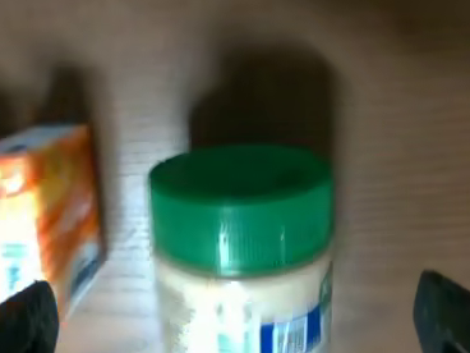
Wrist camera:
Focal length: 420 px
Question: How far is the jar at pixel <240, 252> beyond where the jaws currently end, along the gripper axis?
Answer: 1.1 inches.

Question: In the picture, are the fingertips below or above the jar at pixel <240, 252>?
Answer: Below.

